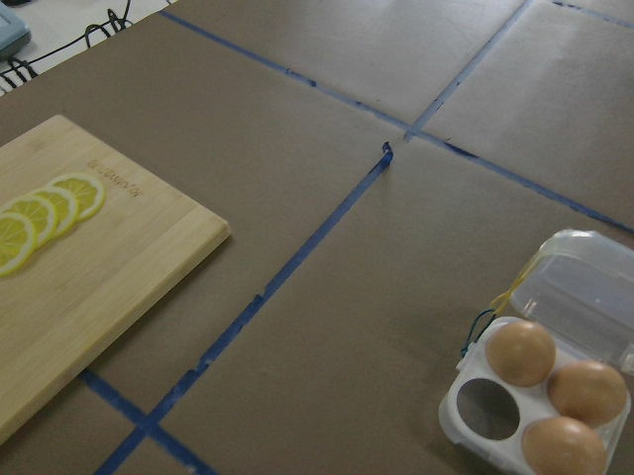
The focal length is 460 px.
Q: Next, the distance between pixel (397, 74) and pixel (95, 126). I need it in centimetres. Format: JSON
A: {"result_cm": 37.1}
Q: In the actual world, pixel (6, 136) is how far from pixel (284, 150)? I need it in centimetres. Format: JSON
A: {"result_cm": 30.3}
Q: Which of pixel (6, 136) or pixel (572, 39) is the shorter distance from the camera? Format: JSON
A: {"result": "pixel (6, 136)"}
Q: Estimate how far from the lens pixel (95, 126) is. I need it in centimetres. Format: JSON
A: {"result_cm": 51.3}
